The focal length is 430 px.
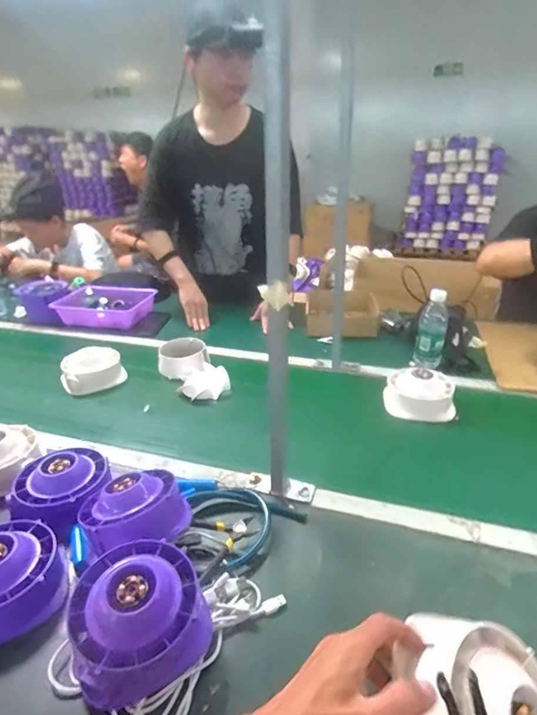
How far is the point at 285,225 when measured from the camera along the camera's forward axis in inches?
19.45

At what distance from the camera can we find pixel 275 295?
506 millimetres

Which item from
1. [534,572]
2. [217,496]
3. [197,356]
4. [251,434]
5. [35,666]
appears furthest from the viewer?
[197,356]

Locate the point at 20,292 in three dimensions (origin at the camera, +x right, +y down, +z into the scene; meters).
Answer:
(-0.856, -0.226, 1.480)

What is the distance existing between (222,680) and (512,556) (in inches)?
15.38

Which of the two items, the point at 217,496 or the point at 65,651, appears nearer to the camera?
the point at 65,651

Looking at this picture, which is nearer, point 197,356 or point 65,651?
point 65,651

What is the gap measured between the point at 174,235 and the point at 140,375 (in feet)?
2.41

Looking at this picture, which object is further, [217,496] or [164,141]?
[164,141]

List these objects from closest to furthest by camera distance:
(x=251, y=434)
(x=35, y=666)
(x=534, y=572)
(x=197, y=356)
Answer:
(x=35, y=666)
(x=534, y=572)
(x=251, y=434)
(x=197, y=356)

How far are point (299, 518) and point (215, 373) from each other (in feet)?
1.48

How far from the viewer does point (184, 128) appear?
1.33 meters

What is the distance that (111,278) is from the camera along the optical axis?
1.66m

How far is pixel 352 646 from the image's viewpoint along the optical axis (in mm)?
323

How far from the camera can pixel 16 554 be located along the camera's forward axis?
0.51 metres

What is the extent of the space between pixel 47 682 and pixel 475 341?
108.1 cm

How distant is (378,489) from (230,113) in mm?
1084

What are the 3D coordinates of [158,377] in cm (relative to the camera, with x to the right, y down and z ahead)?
(-26.1, 4.8, 102.3)

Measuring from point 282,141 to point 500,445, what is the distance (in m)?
0.78

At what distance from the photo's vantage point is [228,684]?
434mm

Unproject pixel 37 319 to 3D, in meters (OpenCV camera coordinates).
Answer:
(-0.814, -0.135, 1.510)

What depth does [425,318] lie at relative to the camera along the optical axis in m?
0.99

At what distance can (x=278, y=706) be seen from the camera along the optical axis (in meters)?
0.31
